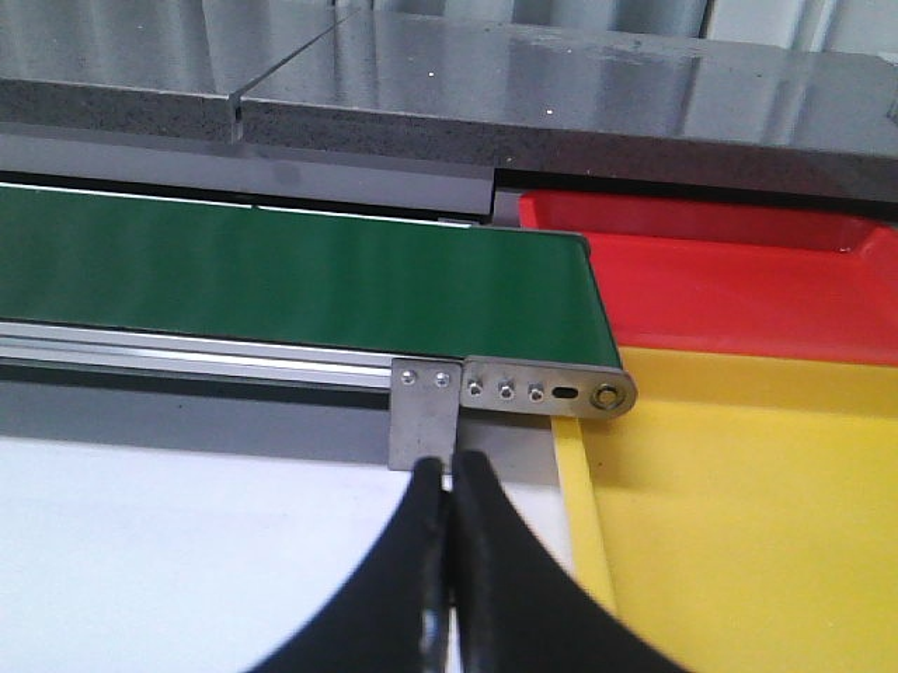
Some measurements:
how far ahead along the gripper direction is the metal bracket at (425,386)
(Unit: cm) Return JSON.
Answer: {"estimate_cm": 19.5}
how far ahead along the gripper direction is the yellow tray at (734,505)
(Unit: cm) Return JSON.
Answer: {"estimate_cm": 19.3}
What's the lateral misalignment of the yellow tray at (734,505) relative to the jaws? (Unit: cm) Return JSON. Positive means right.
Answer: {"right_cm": 13.9}
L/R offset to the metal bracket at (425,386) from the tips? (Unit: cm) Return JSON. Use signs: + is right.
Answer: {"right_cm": -1.3}
